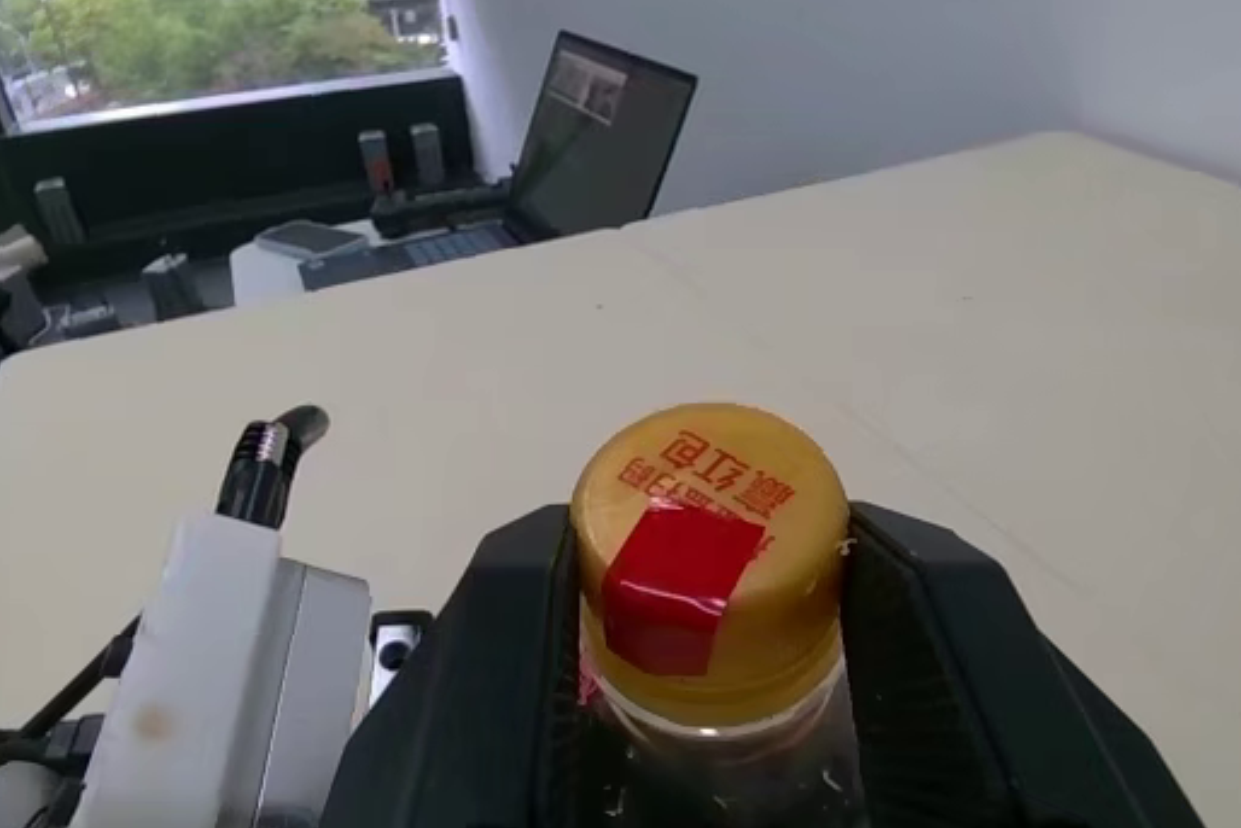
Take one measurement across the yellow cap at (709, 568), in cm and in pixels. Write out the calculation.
Physical size ≈ 3.3 cm
Endpoints: (709, 404), (709, 725)
Size in pixels = 725 − 404 = 321 px
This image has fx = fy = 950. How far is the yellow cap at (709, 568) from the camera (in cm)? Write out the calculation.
Depth = focal length × physical size ÷ size in pixels = 950 × 3.3 ÷ 321 = 9.8 cm
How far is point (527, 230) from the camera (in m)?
0.957
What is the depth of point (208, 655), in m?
0.109
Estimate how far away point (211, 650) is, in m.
0.110
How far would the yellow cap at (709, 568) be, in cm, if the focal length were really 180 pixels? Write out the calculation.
Depth = focal length × physical size ÷ size in pixels = 180 × 3.3 ÷ 321 = 1.9 cm
